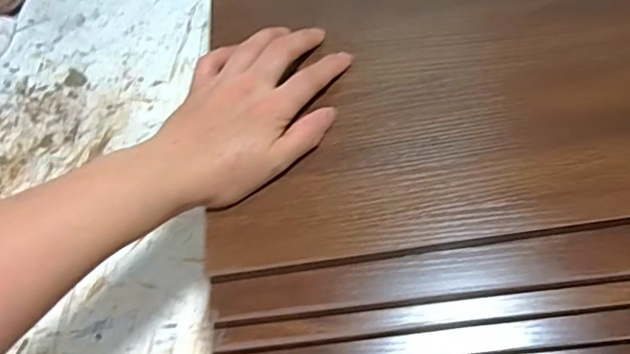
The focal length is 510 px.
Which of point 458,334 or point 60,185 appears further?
point 458,334

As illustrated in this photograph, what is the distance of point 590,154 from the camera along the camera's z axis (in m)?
0.328

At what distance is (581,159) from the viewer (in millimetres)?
326

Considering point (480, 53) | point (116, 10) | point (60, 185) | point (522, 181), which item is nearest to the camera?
point (60, 185)

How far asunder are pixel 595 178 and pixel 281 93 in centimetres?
21.9

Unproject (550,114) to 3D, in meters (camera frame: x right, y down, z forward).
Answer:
(0.170, -0.046, 0.347)

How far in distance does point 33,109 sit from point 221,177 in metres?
0.350

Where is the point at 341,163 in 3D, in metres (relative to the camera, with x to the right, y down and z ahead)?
(0.020, -0.009, 0.348)

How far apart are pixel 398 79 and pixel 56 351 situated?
0.354m

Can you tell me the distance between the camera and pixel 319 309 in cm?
32.8

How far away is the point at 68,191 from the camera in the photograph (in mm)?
277

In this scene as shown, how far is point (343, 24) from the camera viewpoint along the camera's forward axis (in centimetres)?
41.0

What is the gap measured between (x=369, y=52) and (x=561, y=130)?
0.154 m

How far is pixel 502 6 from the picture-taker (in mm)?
403

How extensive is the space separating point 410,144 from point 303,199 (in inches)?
3.26

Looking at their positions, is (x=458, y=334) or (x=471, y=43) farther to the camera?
(x=471, y=43)

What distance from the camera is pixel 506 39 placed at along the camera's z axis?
386mm

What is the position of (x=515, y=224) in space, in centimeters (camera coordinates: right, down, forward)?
(12.9, 3.0, 31.2)

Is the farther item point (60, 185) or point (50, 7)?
point (50, 7)

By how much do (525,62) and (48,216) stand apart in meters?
0.322

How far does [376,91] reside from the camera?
371 mm

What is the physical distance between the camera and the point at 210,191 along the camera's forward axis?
32.2cm

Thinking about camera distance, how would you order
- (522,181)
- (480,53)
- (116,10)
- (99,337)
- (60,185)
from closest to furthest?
(60,185) → (522,181) → (480,53) → (99,337) → (116,10)
